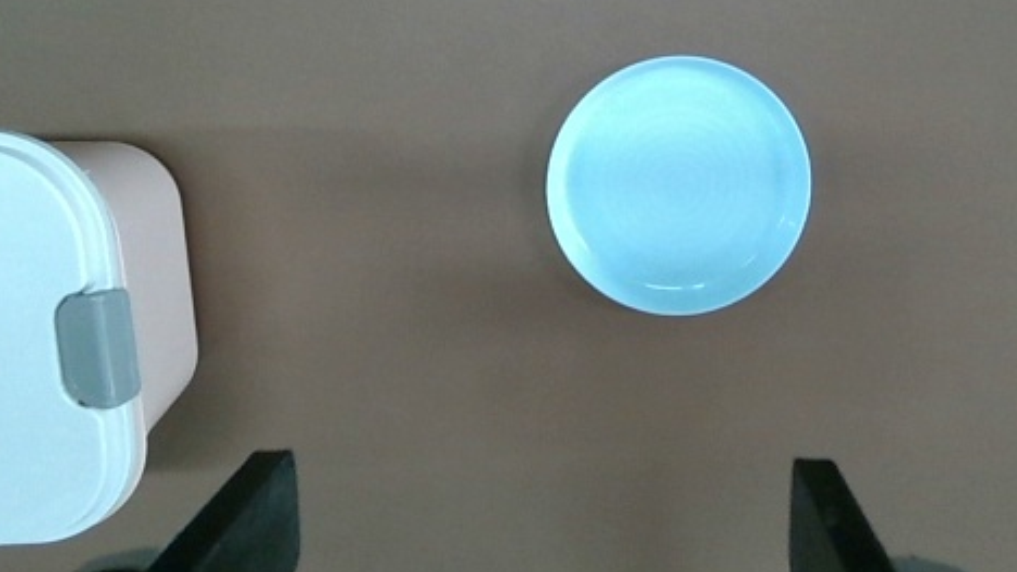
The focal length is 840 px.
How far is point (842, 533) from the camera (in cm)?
12.1
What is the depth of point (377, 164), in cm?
59.9
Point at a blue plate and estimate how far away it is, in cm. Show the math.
Pixel: (676, 190)
Edges: (546, 185), (809, 185)
Size in the image = 809 - 546 = 263 px
Physical size ≈ 18.3 cm
Depth = focal length · physical size / size in the image = 840 · 18.3 / 263 = 58.4 cm
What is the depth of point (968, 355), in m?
0.633
